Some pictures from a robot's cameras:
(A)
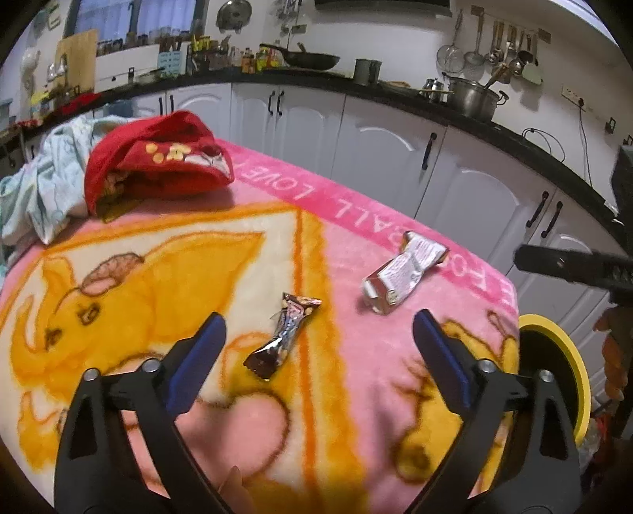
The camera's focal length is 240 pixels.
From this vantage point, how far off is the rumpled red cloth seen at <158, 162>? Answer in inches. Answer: 9.0 inches
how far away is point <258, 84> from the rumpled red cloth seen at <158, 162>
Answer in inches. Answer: 43.7 inches
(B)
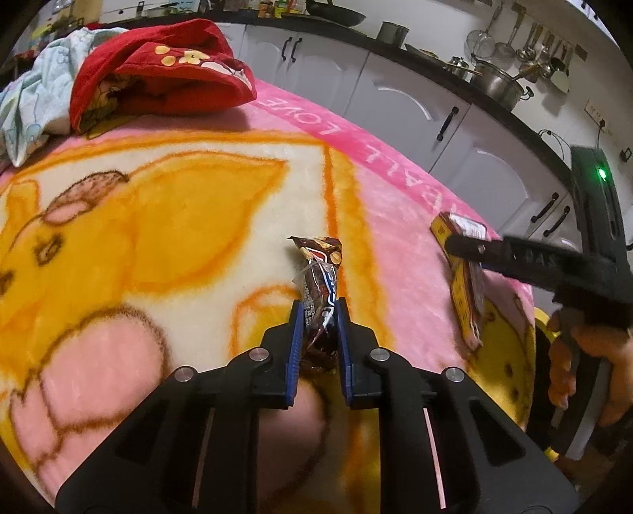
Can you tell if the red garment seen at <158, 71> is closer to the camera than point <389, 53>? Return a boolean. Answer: true
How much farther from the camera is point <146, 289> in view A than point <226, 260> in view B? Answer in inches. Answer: 2.1 inches
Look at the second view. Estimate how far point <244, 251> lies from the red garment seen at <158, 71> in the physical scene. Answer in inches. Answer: 7.7 inches
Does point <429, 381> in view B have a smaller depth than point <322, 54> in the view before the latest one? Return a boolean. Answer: true
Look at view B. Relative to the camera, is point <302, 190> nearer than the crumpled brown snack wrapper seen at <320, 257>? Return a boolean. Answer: false
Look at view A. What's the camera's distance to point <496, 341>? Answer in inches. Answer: 7.5 inches
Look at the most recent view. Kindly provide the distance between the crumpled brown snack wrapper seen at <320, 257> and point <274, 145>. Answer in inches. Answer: 5.6 inches
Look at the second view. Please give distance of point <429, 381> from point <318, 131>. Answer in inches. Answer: 11.1 inches
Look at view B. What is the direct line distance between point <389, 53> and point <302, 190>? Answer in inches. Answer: 29.8 inches
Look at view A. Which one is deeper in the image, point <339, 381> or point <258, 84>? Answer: point <258, 84>
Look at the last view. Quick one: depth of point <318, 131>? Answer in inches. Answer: 10.7 inches
